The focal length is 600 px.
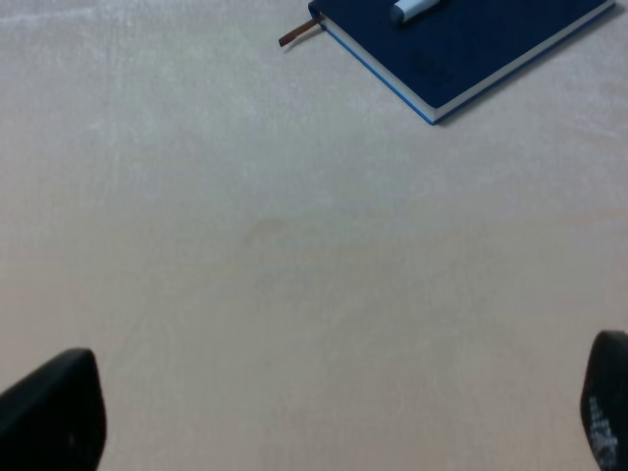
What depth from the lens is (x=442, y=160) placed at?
419 millimetres

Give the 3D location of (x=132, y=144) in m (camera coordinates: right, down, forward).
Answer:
(-0.128, -0.062, 0.427)

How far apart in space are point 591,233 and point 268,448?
24.3cm

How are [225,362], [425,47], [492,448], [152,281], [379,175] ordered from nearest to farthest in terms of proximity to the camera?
[492,448] → [225,362] → [152,281] → [379,175] → [425,47]

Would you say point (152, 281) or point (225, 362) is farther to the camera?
point (152, 281)

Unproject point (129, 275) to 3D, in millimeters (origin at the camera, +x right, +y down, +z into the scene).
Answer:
(-115, 27, 375)

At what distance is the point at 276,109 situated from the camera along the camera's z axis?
443 mm

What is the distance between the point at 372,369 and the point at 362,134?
0.173 m

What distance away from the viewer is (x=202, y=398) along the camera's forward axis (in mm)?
336

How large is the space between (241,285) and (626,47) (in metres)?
0.357

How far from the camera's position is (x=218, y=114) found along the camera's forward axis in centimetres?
44.1

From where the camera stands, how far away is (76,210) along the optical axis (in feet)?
1.310

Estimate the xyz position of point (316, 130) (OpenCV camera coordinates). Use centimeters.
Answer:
(0.3, -7.4, 43.3)

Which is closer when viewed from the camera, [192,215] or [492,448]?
[492,448]

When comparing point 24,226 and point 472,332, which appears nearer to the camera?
point 472,332

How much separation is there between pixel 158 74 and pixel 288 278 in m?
0.203

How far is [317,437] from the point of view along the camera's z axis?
32.5cm

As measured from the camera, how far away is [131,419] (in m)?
0.331

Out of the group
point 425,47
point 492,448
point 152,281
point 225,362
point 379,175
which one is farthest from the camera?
point 425,47

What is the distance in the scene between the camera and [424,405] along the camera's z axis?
1.095ft

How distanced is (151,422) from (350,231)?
166mm

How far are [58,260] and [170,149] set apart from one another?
10.7cm

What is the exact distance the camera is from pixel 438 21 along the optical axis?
473mm
